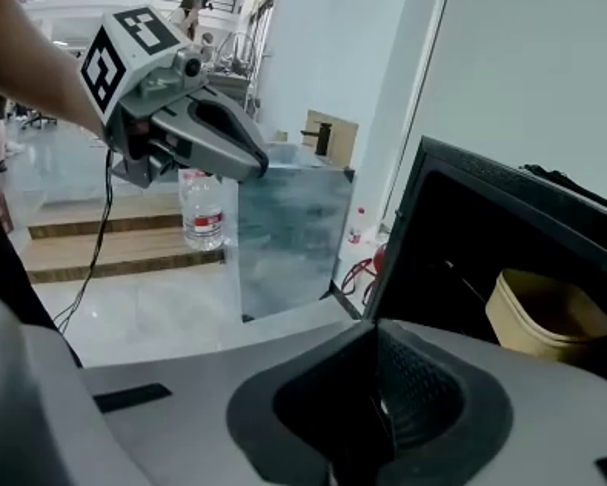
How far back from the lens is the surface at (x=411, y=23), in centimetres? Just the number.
68.9
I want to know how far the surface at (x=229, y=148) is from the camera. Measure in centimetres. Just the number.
19.7
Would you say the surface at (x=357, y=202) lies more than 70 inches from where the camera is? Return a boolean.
false
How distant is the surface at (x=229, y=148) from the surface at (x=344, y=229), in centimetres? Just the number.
106.3
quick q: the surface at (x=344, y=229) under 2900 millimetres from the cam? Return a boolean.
true
